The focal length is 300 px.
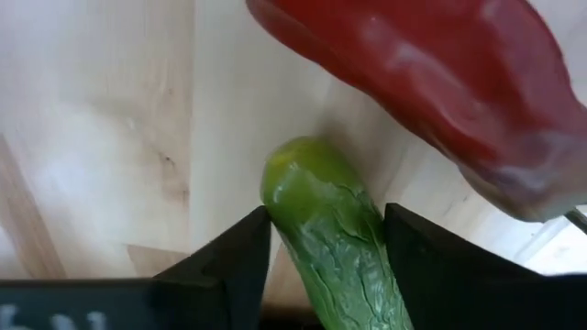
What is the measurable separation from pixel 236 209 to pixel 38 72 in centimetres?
8.9

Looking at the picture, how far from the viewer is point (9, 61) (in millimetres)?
97

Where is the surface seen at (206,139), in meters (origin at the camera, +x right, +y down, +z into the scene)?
(-0.036, -0.010, 0.116)

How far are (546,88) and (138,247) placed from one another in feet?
0.589

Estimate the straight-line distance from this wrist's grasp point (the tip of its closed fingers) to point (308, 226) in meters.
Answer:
0.014

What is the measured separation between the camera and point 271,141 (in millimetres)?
117

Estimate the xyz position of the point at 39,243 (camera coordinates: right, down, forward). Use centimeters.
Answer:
(-13.8, 4.1, 15.8)

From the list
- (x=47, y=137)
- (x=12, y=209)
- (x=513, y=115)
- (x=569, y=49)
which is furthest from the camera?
(x=12, y=209)

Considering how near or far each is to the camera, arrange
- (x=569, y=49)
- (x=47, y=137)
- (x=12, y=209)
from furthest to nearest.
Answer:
1. (x=12, y=209)
2. (x=47, y=137)
3. (x=569, y=49)

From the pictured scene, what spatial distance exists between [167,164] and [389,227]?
0.299ft

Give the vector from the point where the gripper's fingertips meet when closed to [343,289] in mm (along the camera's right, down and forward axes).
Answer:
(5, 25, -4)

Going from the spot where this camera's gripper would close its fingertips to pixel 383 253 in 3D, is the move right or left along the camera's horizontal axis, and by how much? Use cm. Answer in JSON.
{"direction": "right", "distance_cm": 2.0}

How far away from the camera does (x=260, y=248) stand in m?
0.092

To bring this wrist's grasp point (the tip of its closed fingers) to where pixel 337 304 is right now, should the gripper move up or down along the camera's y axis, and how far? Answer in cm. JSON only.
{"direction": "down", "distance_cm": 3.2}

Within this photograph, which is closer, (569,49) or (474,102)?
(474,102)

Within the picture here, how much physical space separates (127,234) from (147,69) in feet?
0.310

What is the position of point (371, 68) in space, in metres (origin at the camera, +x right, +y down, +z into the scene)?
(0.016, -0.022, 0.067)

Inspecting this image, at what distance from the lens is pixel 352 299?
106 millimetres

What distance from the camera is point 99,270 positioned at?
17.4cm

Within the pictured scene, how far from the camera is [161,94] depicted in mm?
104

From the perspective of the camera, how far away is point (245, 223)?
8.7 cm

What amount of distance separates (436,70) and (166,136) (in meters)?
0.096

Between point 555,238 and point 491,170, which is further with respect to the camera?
point 555,238

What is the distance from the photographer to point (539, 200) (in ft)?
0.257

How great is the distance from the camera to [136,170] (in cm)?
12.6

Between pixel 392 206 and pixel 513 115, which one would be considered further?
pixel 392 206
